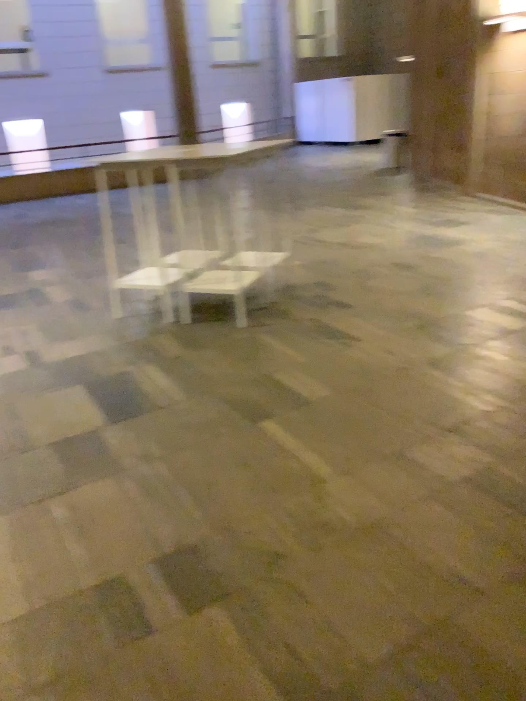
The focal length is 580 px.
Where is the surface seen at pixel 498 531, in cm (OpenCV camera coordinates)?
(85, 68, 209)

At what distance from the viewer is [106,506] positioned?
2.37 metres

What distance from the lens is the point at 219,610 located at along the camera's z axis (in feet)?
6.04

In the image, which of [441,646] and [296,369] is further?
[296,369]

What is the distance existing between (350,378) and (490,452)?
0.95m

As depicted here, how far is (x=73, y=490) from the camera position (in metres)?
2.49

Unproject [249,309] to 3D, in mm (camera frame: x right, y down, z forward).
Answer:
(-97, -259, 4523)

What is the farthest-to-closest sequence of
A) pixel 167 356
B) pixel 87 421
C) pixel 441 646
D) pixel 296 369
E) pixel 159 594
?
1. pixel 167 356
2. pixel 296 369
3. pixel 87 421
4. pixel 159 594
5. pixel 441 646

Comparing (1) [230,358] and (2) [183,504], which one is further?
(1) [230,358]

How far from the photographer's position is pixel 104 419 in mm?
3057

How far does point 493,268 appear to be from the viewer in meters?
4.93

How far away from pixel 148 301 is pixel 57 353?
43.7 inches

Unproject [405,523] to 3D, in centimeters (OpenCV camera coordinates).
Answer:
(53, 67, 216)

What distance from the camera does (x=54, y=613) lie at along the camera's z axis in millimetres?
1880

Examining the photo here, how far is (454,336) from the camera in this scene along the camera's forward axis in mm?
3750

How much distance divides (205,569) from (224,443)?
32.1 inches

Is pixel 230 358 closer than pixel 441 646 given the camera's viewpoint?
No

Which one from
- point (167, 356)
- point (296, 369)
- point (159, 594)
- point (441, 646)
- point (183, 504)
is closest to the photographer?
point (441, 646)

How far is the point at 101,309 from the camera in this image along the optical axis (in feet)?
15.8

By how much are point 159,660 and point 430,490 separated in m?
1.21

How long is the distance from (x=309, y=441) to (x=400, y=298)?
2.08 meters

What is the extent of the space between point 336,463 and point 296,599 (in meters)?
0.78

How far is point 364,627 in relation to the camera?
1.74 metres
